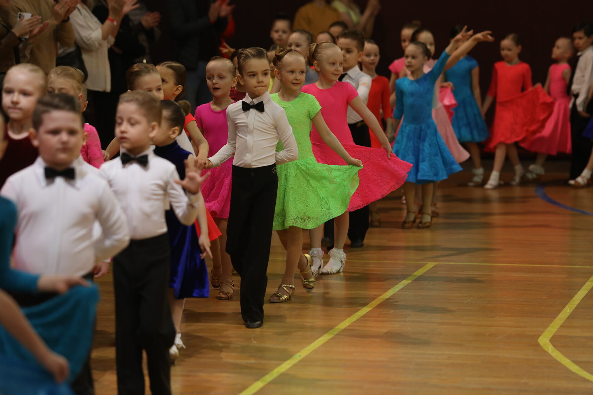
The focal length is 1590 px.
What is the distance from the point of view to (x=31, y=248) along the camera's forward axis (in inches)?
195

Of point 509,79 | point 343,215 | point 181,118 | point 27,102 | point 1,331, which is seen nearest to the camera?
point 1,331

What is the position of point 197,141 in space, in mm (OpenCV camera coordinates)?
(-549, -310, 8844)

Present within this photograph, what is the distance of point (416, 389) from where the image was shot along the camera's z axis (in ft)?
21.0

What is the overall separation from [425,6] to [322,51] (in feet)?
45.7

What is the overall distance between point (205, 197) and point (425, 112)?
14.8ft

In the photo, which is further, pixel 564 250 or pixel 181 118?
pixel 564 250

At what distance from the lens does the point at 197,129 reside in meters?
8.84

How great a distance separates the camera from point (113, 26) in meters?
13.8

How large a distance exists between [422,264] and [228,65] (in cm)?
256

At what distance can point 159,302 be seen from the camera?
18.9 ft

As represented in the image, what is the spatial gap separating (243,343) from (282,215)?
1700 mm

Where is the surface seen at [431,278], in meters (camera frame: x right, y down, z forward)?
(0.88, 0.53, 10.42)

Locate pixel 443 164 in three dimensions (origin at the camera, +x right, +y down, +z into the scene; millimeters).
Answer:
(1299, -293, 14109)

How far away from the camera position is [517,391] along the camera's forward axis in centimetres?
633

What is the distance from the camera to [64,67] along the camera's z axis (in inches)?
310

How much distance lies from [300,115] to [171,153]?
2.02m

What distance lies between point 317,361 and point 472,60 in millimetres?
12868

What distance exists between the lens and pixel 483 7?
23732mm

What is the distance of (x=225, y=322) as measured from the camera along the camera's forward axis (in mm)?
8469

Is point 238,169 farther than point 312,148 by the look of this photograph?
No

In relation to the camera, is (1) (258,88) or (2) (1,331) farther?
(1) (258,88)

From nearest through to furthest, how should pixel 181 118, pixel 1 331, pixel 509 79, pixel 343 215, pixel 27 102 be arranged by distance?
pixel 1 331 < pixel 27 102 < pixel 181 118 < pixel 343 215 < pixel 509 79
